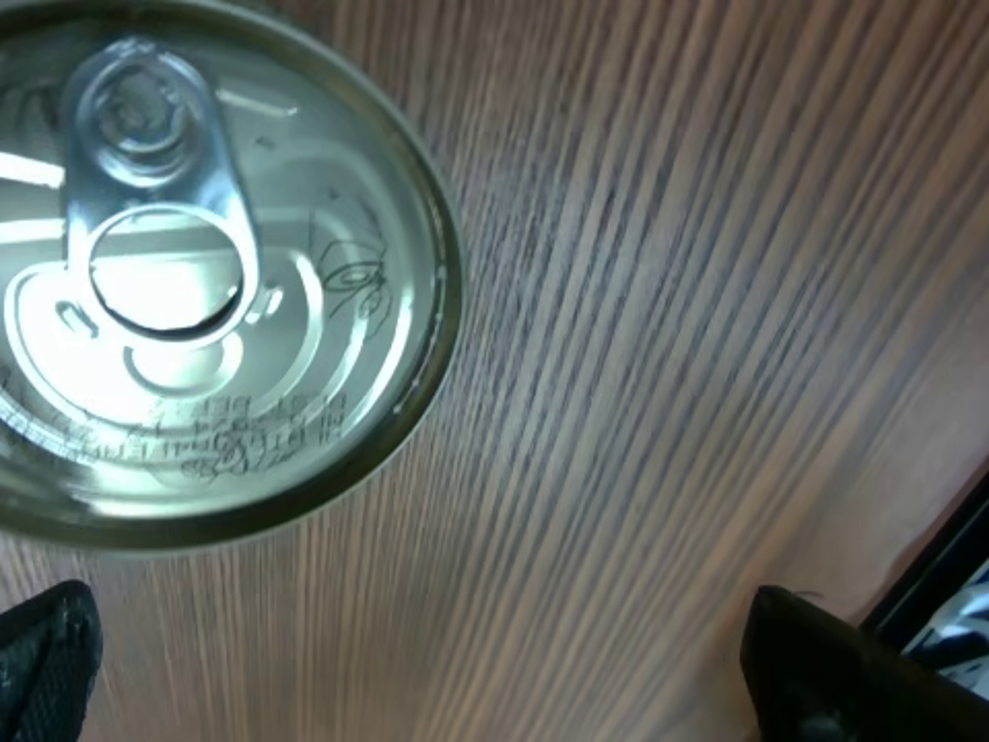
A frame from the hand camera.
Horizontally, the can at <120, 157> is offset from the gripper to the left.
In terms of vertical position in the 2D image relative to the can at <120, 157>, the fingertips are further down.
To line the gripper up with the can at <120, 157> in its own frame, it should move 1.7 inches to the left and 2.3 inches up.
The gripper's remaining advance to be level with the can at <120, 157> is 1.1 inches.
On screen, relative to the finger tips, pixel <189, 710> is lower.
